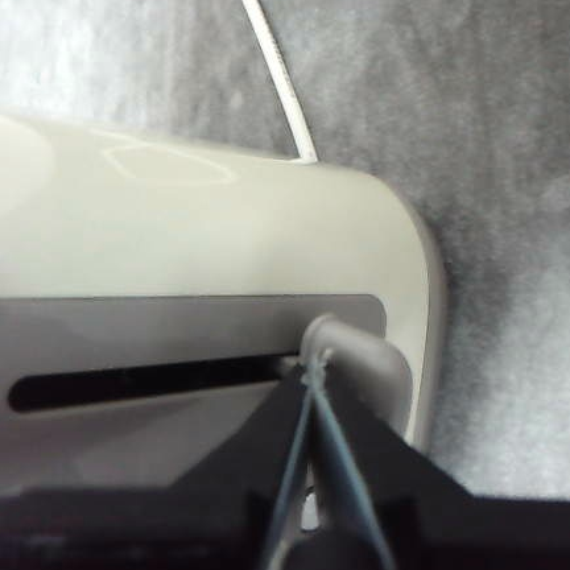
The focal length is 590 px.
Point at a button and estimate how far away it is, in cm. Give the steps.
Location: (355, 358)
Edge pixels: (309, 326), (412, 402)
Apparent size = sqrt((412 - 309)**2 + (402 - 326)**2) = 128 px
True size ~ 3.0 cm
Distance = focal length * true size / apparent size = 590 * 3.0 / 128 = 13.8 cm
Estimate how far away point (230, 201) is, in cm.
13.6
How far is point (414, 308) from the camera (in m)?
0.168
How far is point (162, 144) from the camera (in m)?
0.139
